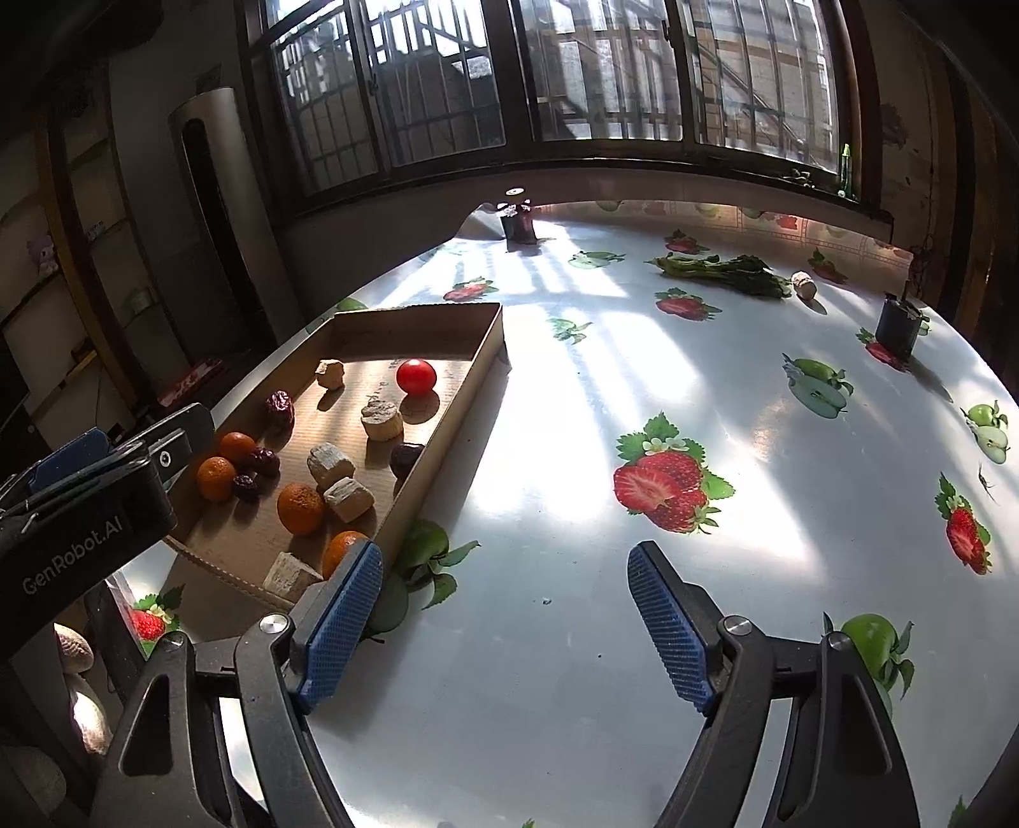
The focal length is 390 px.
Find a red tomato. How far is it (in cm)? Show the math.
Location: (415, 375)
Edges: (395, 377), (436, 377)
Size in pixels = 436 - 395 = 41 px
True size: about 3.3 cm
Depth = focal length * true size / size in pixels = 390 * 3.3 / 41 = 31.4 cm
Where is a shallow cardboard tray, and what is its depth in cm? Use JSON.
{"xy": [235, 539], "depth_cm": 22.4}
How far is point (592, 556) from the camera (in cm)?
18.9
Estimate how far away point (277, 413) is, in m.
0.295
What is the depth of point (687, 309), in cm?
36.7
